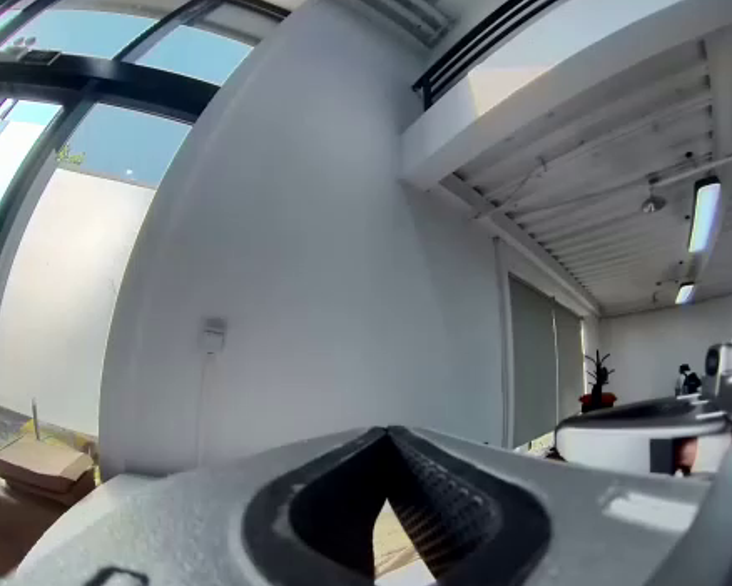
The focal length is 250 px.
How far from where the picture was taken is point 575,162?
133.4 cm

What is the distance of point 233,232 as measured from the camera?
957mm

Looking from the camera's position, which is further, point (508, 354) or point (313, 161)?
point (508, 354)

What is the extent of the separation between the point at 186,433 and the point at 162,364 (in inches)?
9.77

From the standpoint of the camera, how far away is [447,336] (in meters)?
1.462

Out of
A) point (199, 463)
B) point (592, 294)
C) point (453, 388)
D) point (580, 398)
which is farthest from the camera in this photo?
point (592, 294)

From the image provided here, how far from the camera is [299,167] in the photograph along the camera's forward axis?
1.174 meters

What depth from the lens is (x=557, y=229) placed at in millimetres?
2120

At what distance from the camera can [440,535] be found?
6.2 cm

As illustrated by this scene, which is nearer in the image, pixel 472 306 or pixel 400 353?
pixel 400 353

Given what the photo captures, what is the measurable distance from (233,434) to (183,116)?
5.486 ft

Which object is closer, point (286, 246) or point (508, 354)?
point (286, 246)

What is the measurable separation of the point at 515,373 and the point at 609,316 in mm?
4031

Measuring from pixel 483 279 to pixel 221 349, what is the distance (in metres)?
1.770

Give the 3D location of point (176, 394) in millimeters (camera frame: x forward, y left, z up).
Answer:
(726, 658, -340)

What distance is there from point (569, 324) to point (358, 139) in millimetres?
4221

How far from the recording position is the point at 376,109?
1.589 metres

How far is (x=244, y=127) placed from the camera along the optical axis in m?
1.056

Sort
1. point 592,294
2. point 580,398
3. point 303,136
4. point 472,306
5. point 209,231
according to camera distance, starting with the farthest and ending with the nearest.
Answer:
point 592,294 > point 580,398 > point 472,306 > point 303,136 > point 209,231

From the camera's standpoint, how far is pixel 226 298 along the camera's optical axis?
89.8 cm

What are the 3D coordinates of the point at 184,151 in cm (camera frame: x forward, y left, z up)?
(88.9, 78.0, 61.0)

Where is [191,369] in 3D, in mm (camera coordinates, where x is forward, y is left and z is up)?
(775, 616, -261)

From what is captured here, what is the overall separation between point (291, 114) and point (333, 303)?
1059mm
